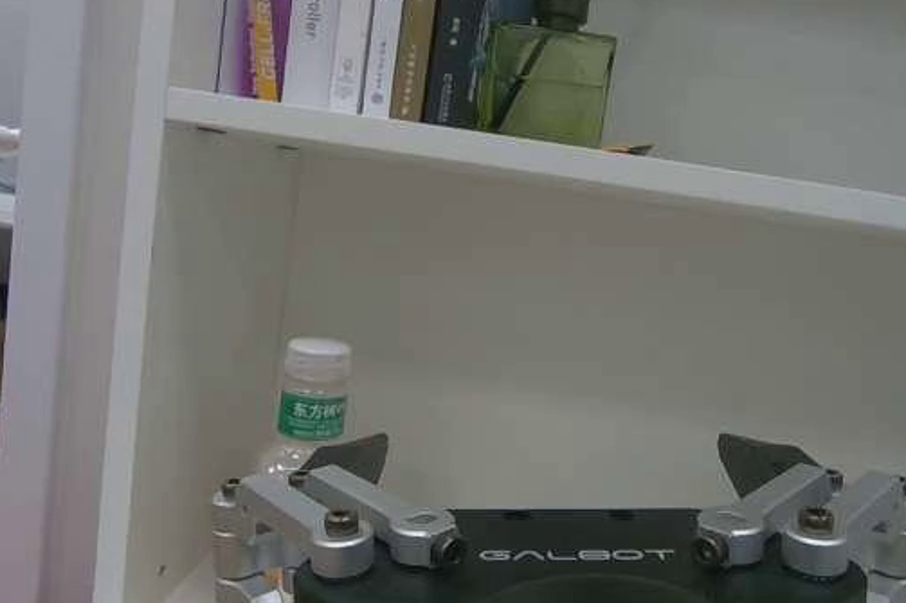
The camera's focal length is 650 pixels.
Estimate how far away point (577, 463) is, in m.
0.577
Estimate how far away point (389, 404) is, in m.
0.576
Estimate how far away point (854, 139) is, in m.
0.546
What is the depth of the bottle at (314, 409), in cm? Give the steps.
Physical size ≈ 4.0 cm
Edge pixels: (279, 401), (346, 417)
Size in pixels = √((346 − 279)² + (417 − 401)²) = 69 px
Distance from the camera = focal length × physical size / size in pixels = 650 × 4.0 / 69 = 37.7 cm
